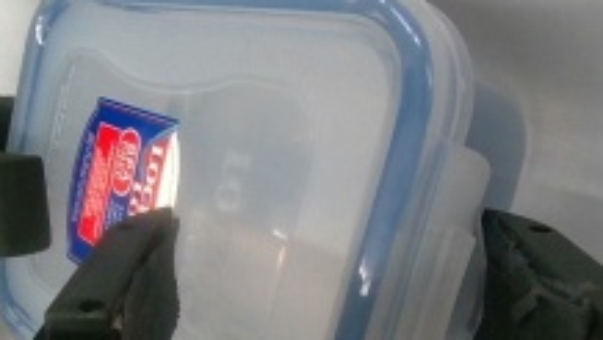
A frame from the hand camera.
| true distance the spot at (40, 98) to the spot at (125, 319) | 3.7 inches |
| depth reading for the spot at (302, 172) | 3.2 inches |
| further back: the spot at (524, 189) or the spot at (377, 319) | The spot at (524, 189) |
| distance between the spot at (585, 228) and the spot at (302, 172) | 2.6 inches |
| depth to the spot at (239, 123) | 3.5 inches |
